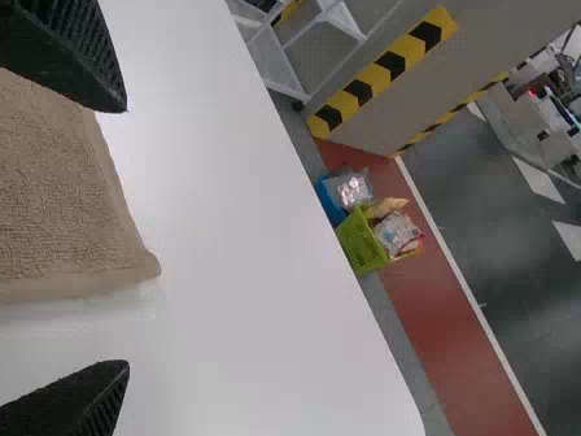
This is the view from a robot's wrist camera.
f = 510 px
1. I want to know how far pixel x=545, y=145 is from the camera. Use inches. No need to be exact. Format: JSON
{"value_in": 292}
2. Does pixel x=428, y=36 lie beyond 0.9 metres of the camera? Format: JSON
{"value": true}
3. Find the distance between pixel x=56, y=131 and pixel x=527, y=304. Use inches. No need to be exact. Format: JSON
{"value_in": 149}
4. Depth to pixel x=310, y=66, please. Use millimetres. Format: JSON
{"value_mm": 2441}
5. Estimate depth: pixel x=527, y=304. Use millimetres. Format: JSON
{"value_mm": 3530}
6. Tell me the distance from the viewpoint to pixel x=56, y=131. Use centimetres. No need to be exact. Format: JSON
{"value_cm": 29}
